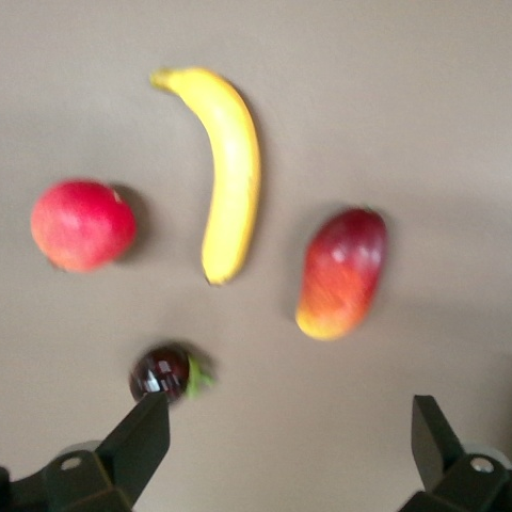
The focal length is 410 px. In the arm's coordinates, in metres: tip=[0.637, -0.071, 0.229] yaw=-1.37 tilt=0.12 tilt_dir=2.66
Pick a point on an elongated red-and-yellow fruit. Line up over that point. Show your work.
Elongated red-and-yellow fruit: at (342, 273)
Where the gripper would land: (320, 295)
Gap right in the image ~ 0.019 m
Gap up in the image ~ 0.020 m
Image right, in the arm's axes = (cos(yaw), sin(yaw)) = (cos(-1.37), sin(-1.37)) = (0.199, -0.980)
Image up, in the arm's axes = (-sin(yaw), cos(yaw)) = (0.980, 0.199)
Move = gap right * image right + gap up * image up = 0.019 * (0.199, -0.980) + 0.020 * (0.980, 0.199) = (0.023, -0.015) m
Goal = tip + move = (0.637, -0.071) + (0.023, -0.015) = (0.660, -0.086) m
Length of the move = sqrt(0.023**2 + (-0.015)**2) = 0.027 m
Lined up to begin with (within 0.02 m)? 0.027 >= 0.02, so no
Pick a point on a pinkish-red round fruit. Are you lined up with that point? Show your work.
Pinkish-red round fruit: at (81, 225)
Where the gripper would land: (320, 295)
Gap right in the image ~ -0.193 m
Gap up in the image ~ 0.062 m
Image right, in the arm's axes = (cos(yaw), sin(yaw)) = (cos(-1.37), sin(-1.37)) = (0.199, -0.980)
Image up, in the arm's axes = (-sin(yaw), cos(yaw)) = (0.980, 0.199)
Move = gap right * image right + gap up * image up = -0.193 * (0.199, -0.980) + 0.062 * (0.980, 0.199) = (0.022, 0.201) m
Goal = tip + move = (0.637, -0.071) + (0.022, 0.201) = (0.659, 0.130) m
Length of the move = sqrt(0.022**2 + 0.201**2) = 0.202 m
Lined up (within 0.02 m)? 0.202 >= 0.02, so no
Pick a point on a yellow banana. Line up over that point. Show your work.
Yellow banana: at (226, 176)
Where the gripper would land: (320, 295)
Gap right in the image ~ -0.076 m
Gap up in the image ~ 0.098 m
Image right, in the arm's axes = (cos(yaw), sin(yaw)) = (cos(-1.37), sin(-1.37)) = (0.199, -0.980)
Image up, in the arm's axes = (-sin(yaw), cos(yaw)) = (0.980, 0.199)
Move = gap right * image right + gap up * image up = -0.076 * (0.199, -0.980) + 0.098 * (0.980, 0.199) = (0.081, 0.094) m
Goal = tip + move = (0.637, -0.071) + (0.081, 0.094) = (0.718, 0.023) m
Length of the move = sqrt(0.081**2 + 0.094**2) = 0.124 m
Lined up to begin with (within 0.02 m)? 0.124 >= 0.02, so no
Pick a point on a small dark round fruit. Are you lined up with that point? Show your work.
Small dark round fruit: at (163, 374)
Where the gripper would land: (320, 295)
Gap right in the image ~ -0.145 m
Gap up in the image ~ -0.078 m
Image right, in the arm's axes = (cos(yaw), sin(yaw)) = (cos(-1.37), sin(-1.37)) = (0.199, -0.980)
Image up, in the arm's axes = (-sin(yaw), cos(yaw)) = (0.980, 0.199)
Move = gap right * image right + gap up * image up = -0.145 * (0.199, -0.980) + (-0.078) * (0.980, 0.199) = (-0.105, 0.127) m
Goal = tip + move = (0.637, -0.071) + (-0.105, 0.127) = (0.532, 0.056) m
Length of the move = sqrt((-0.105)**2 + 0.127**2) = 0.165 m
Lined up (within 0.02 m)? 0.165 >= 0.02, so no
